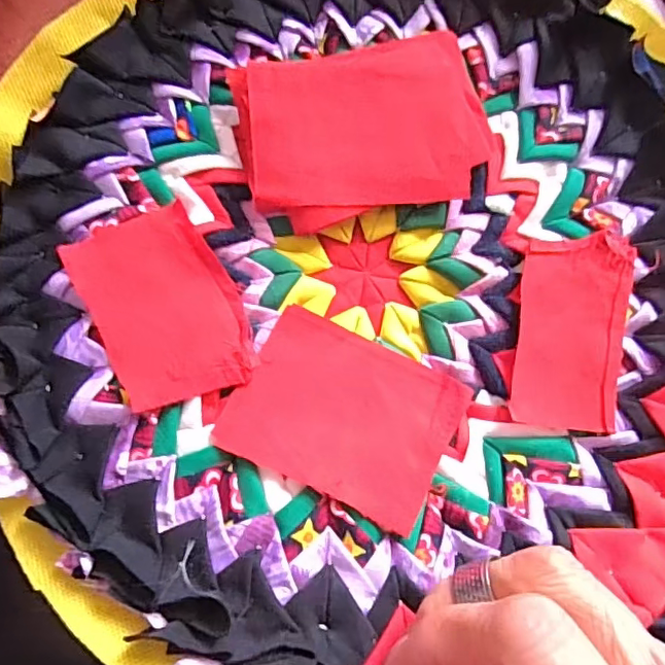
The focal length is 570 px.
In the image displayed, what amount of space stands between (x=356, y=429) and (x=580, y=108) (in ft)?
0.48

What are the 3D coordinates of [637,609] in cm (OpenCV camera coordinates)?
(10.1, 9.2, 19.1)

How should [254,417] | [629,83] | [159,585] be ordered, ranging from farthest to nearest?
[629,83]
[254,417]
[159,585]

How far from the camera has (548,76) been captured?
0.22 m

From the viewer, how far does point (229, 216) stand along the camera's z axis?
8.34 inches

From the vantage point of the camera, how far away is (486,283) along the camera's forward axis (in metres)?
0.21

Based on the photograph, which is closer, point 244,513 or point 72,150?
point 244,513

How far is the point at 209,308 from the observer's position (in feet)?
0.66

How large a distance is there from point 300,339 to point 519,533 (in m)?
0.10

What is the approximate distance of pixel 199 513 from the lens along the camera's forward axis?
0.19m

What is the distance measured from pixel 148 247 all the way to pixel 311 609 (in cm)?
13.2

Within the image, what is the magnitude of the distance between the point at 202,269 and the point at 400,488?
102 millimetres

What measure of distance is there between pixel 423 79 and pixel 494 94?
2.9 cm

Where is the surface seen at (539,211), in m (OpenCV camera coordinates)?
(0.077, -0.045, 0.214)

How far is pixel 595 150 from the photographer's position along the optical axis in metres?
0.22

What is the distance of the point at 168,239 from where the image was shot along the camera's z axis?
0.20 meters

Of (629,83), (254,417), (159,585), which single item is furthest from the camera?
(629,83)

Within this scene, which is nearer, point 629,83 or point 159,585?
point 159,585

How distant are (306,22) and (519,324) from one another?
140 mm

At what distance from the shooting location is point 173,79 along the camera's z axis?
0.22 meters

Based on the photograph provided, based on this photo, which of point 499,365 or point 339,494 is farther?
point 499,365

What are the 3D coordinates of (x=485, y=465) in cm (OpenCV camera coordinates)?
(5.3, 4.6, 20.0)

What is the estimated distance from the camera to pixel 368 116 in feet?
0.68
